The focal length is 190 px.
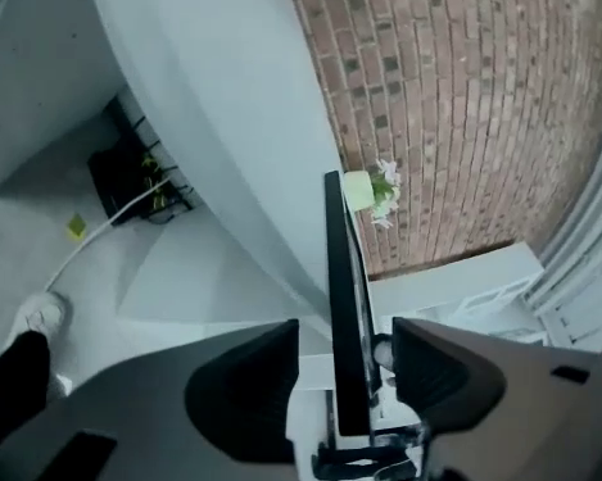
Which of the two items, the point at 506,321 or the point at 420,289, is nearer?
the point at 420,289

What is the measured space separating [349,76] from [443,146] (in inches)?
17.40

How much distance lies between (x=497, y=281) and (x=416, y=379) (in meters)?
1.358

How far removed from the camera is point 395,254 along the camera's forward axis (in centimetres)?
107.6

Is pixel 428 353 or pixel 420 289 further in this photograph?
pixel 420 289

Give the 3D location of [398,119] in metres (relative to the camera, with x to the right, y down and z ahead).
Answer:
(0.315, -0.410, 0.522)

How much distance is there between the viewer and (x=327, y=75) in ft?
1.487

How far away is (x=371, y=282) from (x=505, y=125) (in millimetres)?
1116

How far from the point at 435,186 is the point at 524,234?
1.052 m

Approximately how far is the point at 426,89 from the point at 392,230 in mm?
668

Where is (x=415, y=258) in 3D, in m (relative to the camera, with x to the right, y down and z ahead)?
(0.719, 0.127, 1.095)

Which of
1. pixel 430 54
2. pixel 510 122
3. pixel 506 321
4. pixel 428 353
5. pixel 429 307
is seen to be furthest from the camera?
pixel 506 321

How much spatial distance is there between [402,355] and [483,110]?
2.843 feet

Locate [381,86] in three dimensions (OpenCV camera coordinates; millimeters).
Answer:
(228, -476, 452)

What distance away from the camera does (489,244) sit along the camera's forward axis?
0.947m

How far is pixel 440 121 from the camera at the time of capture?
0.489m

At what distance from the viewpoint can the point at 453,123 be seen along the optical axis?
0.484 meters

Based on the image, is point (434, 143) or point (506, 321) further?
point (506, 321)

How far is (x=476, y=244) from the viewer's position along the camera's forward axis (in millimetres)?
960

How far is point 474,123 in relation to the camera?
45.9 cm

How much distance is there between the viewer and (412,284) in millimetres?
1056

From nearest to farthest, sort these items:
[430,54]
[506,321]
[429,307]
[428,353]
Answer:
[428,353]
[430,54]
[429,307]
[506,321]

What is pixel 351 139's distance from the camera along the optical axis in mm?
600
